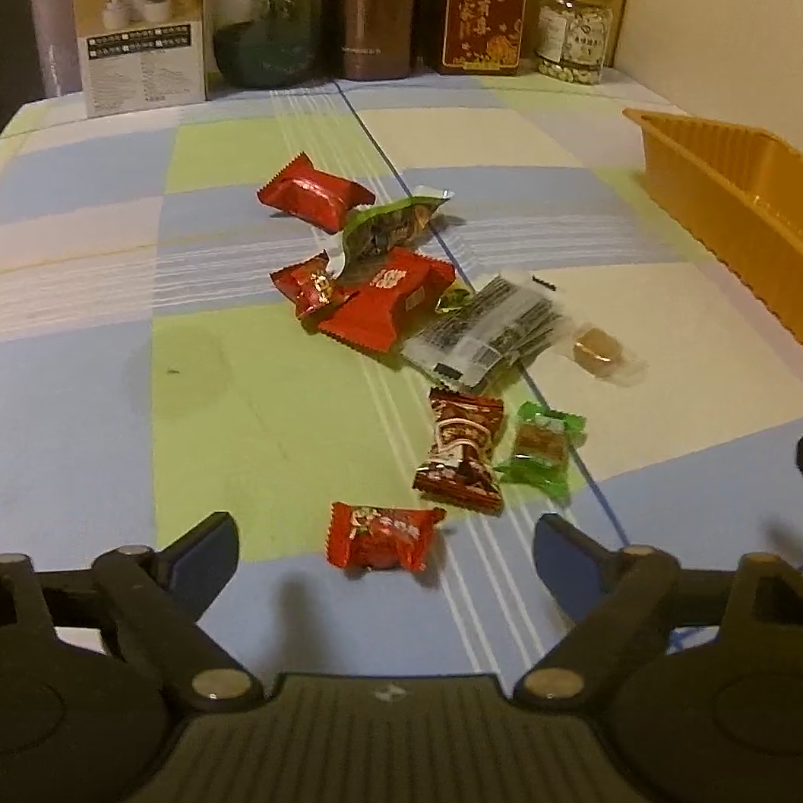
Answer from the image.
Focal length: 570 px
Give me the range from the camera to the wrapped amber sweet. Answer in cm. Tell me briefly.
Approximately 26.9 cm.
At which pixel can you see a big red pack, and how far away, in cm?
(391, 298), 26.7 cm
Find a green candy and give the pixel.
(543, 448)
